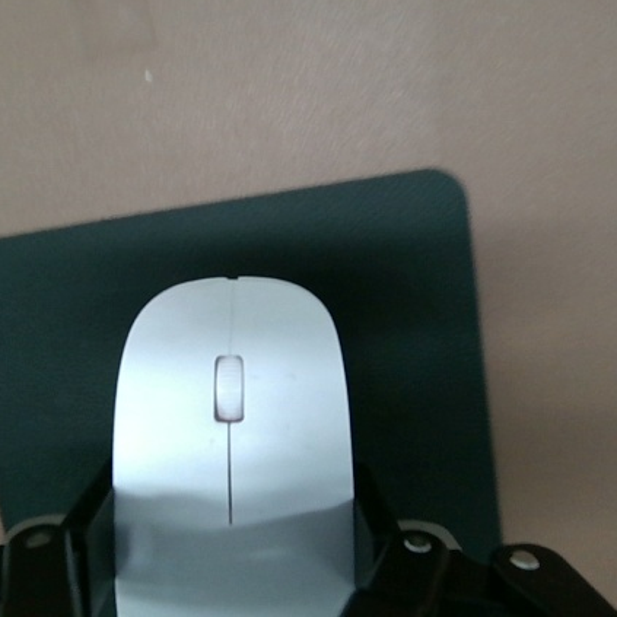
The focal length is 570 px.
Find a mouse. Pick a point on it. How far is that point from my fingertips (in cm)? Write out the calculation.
Where the fingertips would meet: at (237, 487), depth ≈ 16.4 cm
Mouse: at (234, 442), depth ≈ 13.3 cm
Forward = object depth − fingertip depth = 13.3 − 16.4 = -3.1 cm
Right of the fingertips ≈ 0.1 cm
Down from the fingertips ≈ -2.2 cm
Total distance = √(forward² + right² + down²) = √((-3.1)² + 0.1² + (-2.2)²) = 3.8 cm
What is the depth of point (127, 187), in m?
0.168
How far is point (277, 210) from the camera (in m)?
0.166
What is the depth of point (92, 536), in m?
0.125
